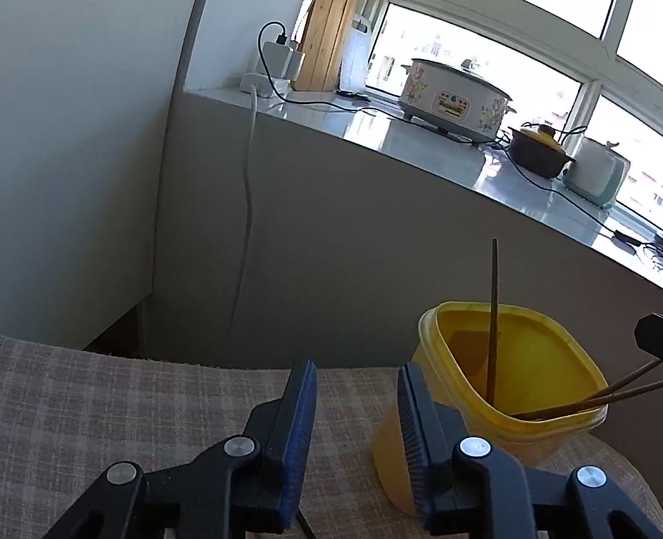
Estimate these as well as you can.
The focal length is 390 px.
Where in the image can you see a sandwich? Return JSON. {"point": null}
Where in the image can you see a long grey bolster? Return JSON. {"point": null}
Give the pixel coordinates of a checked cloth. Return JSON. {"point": [68, 413]}
